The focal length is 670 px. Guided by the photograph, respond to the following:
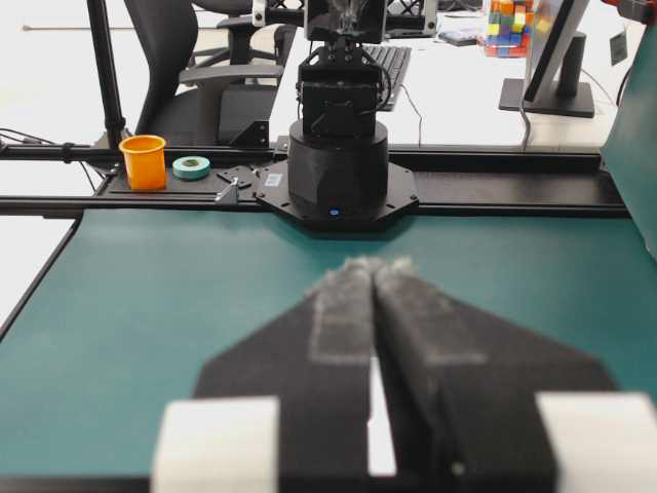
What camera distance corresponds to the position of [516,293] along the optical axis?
67.6cm

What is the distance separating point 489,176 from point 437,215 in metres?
0.14

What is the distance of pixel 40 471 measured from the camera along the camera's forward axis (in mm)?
469

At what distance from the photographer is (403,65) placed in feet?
4.62

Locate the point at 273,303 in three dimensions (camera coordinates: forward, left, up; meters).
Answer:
(0.651, 0.050, -0.046)

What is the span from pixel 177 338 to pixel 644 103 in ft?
1.93

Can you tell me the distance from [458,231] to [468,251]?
0.145 feet

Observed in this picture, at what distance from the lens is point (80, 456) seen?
48.3 cm

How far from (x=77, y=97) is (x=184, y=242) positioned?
2.19 meters

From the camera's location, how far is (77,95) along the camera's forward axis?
268.8 centimetres

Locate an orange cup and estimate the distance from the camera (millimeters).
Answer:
(145, 160), 832 millimeters

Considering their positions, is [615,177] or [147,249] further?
[615,177]

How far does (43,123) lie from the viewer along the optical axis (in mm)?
2406

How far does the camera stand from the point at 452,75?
1.36 metres

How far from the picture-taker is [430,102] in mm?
1209

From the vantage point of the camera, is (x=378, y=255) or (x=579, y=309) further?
(x=378, y=255)

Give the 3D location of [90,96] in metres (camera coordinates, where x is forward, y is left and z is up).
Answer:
(2.677, 0.938, 0.643)
